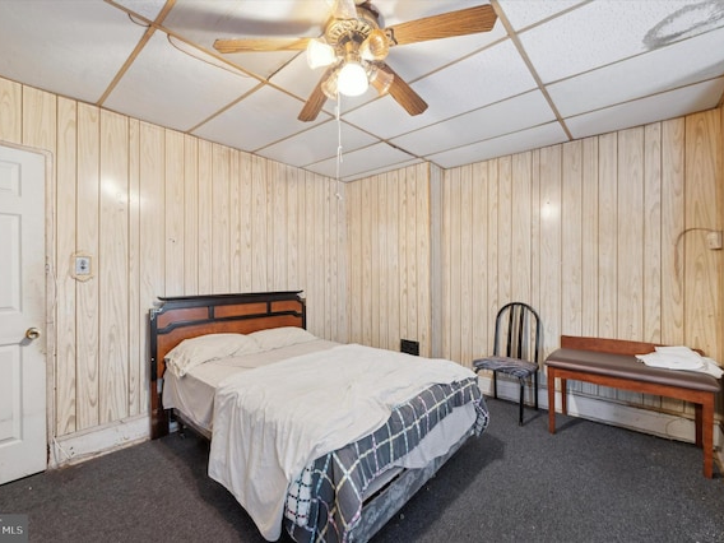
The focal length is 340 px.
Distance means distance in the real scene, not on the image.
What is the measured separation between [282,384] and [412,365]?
931mm

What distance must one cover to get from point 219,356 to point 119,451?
101 cm

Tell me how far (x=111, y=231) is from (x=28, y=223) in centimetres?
47

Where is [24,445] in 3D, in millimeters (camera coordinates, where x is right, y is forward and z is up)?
(-2232, 2129, -1150)

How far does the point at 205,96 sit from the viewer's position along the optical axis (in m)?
2.32

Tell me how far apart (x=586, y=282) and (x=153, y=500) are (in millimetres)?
3759

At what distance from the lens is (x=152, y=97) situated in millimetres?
2321

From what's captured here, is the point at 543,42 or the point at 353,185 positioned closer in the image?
the point at 543,42

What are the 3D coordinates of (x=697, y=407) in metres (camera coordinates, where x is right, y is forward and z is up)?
(2.54, 2.66, -1.03)

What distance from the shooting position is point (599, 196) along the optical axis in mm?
3142

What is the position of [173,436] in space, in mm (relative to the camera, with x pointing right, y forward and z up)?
(-1569, 2735, -1373)

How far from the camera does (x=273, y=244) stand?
3.71 meters

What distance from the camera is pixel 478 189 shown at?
3.82 meters

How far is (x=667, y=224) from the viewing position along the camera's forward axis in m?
2.85

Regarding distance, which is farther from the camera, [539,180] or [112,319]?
[539,180]

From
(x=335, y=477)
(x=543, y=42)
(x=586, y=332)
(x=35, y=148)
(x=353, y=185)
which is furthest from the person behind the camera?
(x=353, y=185)

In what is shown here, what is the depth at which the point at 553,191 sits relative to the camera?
3366mm

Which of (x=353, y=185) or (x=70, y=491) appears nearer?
(x=70, y=491)

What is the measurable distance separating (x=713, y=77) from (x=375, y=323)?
349cm

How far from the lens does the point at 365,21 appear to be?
157 cm

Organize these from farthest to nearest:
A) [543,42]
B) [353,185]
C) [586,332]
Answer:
[353,185]
[586,332]
[543,42]

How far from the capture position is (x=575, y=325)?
128 inches

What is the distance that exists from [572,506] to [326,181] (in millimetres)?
3855
